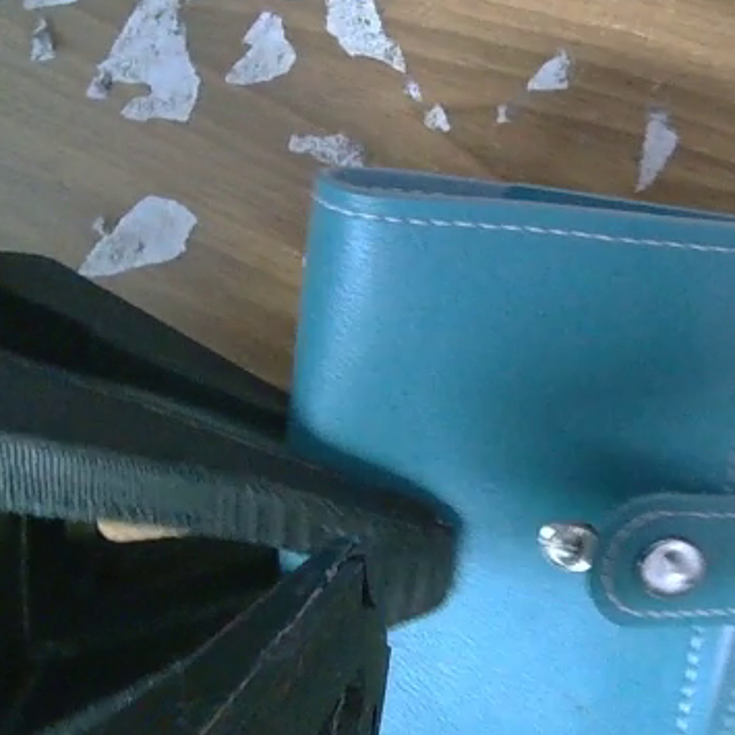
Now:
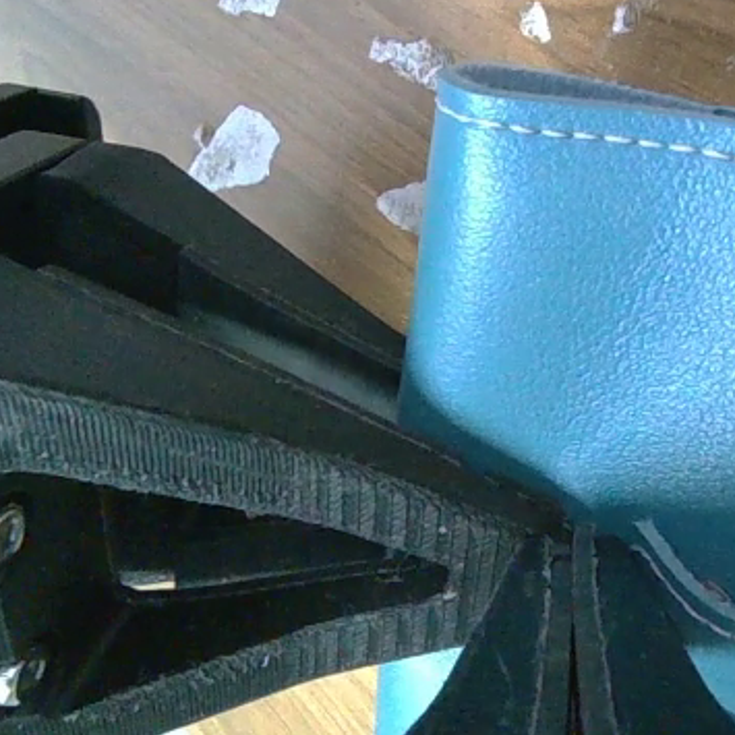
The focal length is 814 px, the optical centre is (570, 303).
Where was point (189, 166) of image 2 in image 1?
[86, 255]
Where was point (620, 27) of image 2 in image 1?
[502, 119]
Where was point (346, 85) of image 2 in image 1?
[266, 172]
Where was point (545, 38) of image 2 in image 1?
[446, 128]
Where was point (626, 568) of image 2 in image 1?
on the gripper
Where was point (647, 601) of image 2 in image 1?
on the gripper
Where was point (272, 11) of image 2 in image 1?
[184, 116]
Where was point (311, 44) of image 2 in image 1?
[228, 141]
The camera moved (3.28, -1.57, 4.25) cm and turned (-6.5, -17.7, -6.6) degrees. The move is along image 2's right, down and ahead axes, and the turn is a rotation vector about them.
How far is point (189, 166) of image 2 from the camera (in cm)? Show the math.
In image 1: (86, 255)
Lens distortion: small
Without the rotation = (86, 255) rotated by (6.5, 17.7, 6.6) degrees = (389, 136)
Disparity in x = 389 - 189 = 200 px
Pixels from centre = 389 - 570 = -181 px
Depth = (focal length * move right - pixels from centre * move ahead) / disparity = (814 * 3.28 - (-181) * 4.25) / 200 = (2669.92 - (-769.25)) / 200 = 3439.17 / 200 = 17.2 cm
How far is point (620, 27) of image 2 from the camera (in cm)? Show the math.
In image 1: (502, 119)
Lens distortion: small
Without the rotation = (502, 119) rotated by (6.5, 17.7, 6.6) degrees = (788, 20)
Disparity in x = 788 - 620 = 168 px
Pixels from centre = 788 - 570 = 218 px
Depth = (focal length * move right - pixels from centre * move ahead) / disparity = (814 * 3.28 - 218 * 4.25) / 168 = (2669.92 - 926.5) / 168 = 1743.42 / 168 = 10.4 cm
